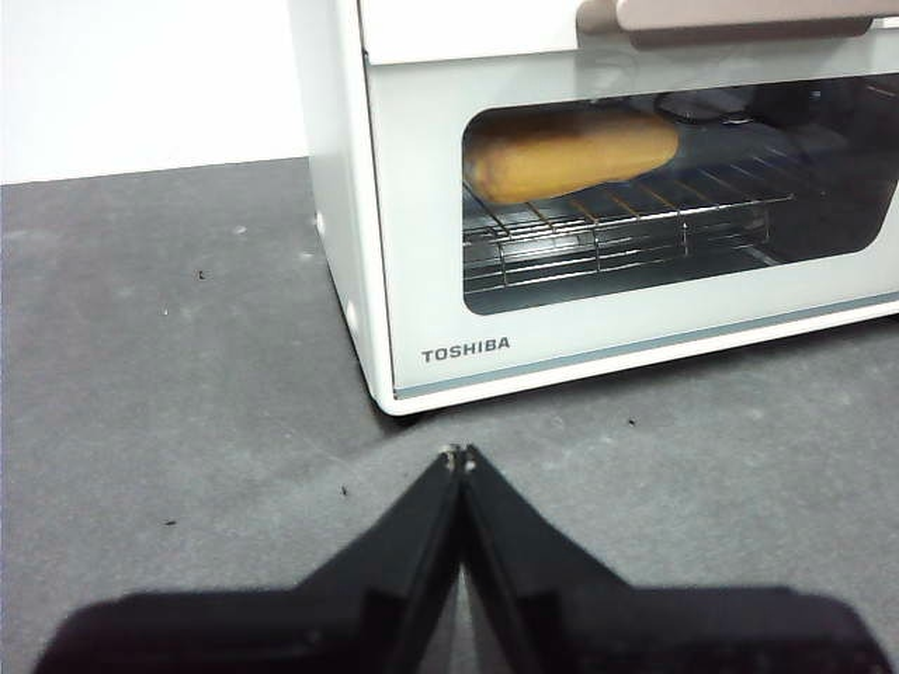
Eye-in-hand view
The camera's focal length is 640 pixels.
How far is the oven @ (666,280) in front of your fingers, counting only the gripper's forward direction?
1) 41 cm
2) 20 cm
2

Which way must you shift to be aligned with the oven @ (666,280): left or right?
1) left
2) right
2

